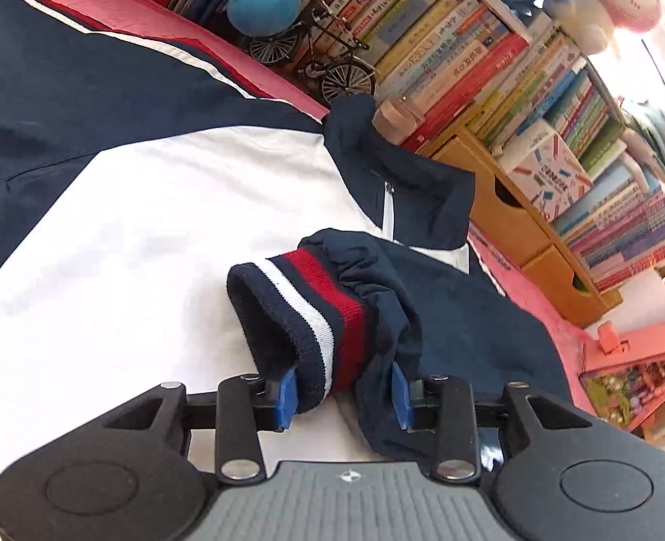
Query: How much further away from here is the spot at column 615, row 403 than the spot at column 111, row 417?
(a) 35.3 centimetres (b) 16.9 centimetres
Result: (a) 35.3 centimetres
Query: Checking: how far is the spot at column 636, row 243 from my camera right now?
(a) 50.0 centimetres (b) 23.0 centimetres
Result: (a) 50.0 centimetres
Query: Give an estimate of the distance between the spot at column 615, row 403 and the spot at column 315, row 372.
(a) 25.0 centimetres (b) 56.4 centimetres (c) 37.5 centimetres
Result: (b) 56.4 centimetres
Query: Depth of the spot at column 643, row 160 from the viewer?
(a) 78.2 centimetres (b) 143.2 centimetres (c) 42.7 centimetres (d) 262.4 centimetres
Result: (c) 42.7 centimetres
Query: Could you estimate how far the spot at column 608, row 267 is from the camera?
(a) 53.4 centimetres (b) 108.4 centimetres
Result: (a) 53.4 centimetres
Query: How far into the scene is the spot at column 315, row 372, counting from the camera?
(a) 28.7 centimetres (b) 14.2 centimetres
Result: (b) 14.2 centimetres
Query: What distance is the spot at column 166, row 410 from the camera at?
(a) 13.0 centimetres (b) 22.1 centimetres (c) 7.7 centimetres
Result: (c) 7.7 centimetres
